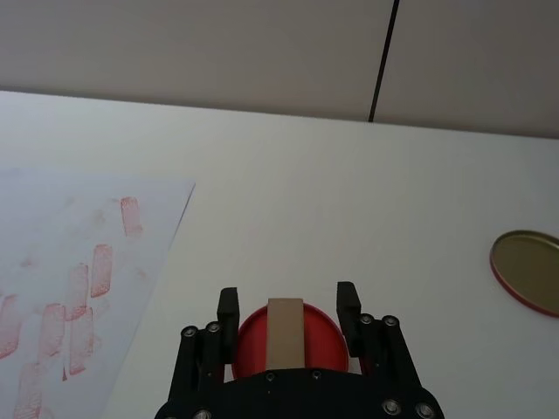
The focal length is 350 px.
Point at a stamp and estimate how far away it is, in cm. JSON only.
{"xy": [285, 331], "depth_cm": 15.7}
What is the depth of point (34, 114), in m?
0.342
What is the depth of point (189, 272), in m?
0.229
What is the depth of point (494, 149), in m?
0.308
